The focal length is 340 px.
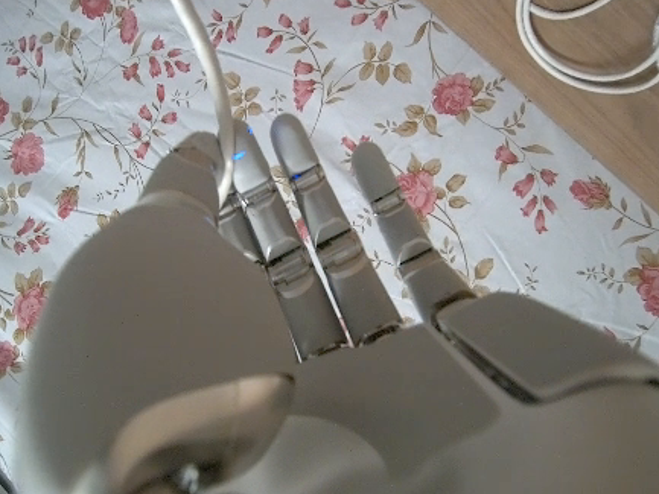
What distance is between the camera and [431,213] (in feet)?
1.411

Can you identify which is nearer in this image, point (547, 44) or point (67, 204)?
point (547, 44)

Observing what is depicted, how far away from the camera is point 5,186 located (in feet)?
1.511

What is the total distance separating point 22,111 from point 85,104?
0.365ft

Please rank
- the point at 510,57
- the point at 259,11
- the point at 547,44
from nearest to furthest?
the point at 547,44 → the point at 510,57 → the point at 259,11

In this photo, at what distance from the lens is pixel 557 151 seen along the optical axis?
43.7 centimetres

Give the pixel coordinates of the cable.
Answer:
[204, 60]

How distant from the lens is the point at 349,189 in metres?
0.434

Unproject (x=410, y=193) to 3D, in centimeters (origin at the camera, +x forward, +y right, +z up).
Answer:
(43.2, 9.4, 5.8)

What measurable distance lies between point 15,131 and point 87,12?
19.5cm

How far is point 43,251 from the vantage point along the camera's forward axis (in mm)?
448

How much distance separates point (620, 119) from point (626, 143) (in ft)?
0.105

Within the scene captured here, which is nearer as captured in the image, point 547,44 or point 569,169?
point 547,44

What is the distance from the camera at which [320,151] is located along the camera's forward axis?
0.438m

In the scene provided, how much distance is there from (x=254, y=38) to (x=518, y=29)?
296mm

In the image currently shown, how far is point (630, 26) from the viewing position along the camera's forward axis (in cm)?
30.1

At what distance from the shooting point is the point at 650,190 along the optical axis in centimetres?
41.6

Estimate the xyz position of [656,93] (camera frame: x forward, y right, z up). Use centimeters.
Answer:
(32.6, 26.6, 11.5)
